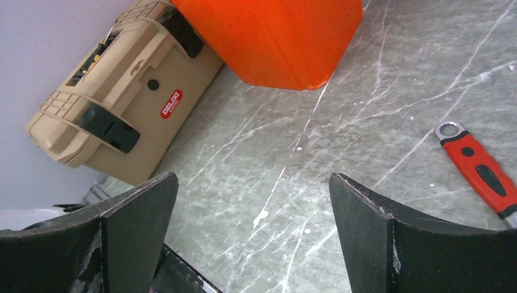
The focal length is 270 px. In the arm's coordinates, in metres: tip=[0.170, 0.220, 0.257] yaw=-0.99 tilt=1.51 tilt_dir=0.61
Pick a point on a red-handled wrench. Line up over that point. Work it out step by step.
Red-handled wrench: pixel (478, 166)
Where the gripper would land: (358, 265)
Offset right in the image ≈ 0.159 m
Offset up in the image ≈ 0.088 m
Image right, in the arm's axes = (cos(yaw), sin(yaw)) = (cos(-0.99), sin(-0.99)) = (0.549, -0.836)
Image up, in the arm's axes = (-sin(yaw), cos(yaw)) = (0.836, 0.549)
Move = offset right × image right + offset up × image up = 0.159 × (0.549, -0.836) + 0.088 × (0.836, 0.549) = (0.161, -0.085) m
New position = tip + move = (0.170, 0.220) + (0.161, -0.085) = (0.331, 0.135) m
Length of the move = √(0.161² + (-0.085)²) = 0.182 m
Lined up already (within 0.02 m)? 0.182 ≥ 0.02, so no
